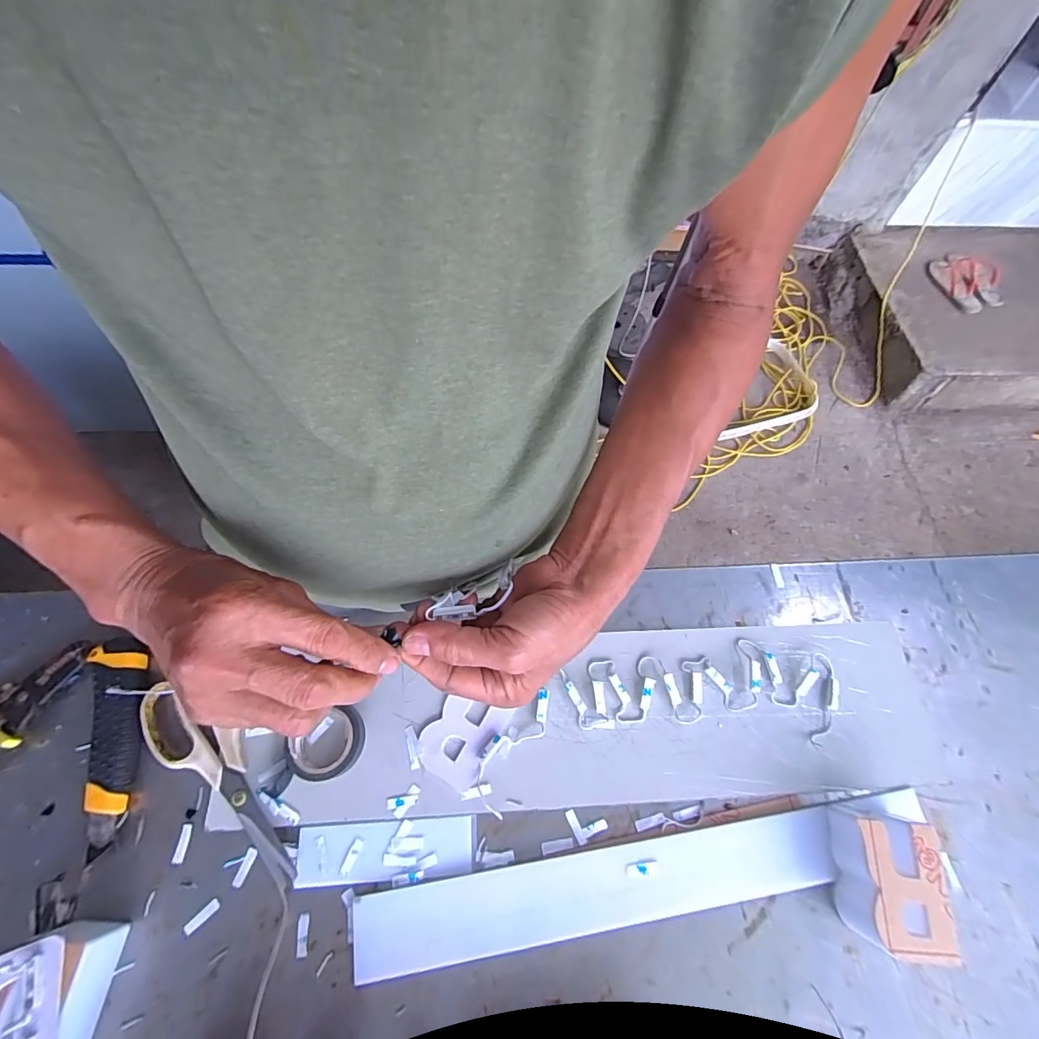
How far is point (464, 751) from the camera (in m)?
0.398
